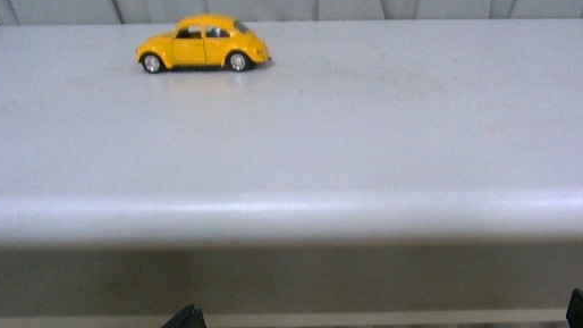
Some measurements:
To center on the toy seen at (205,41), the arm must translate left.
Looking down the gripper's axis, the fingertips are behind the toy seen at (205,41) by 35.4 cm.
